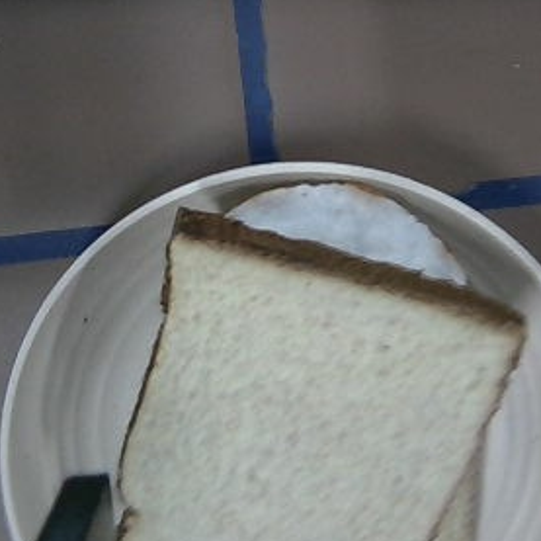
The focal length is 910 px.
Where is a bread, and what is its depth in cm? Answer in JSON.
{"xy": [323, 387], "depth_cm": 27.3}
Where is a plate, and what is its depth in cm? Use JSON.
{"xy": [81, 364], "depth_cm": 31.3}
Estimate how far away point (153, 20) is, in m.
0.31
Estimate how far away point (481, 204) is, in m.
0.31
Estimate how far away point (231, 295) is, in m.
0.27
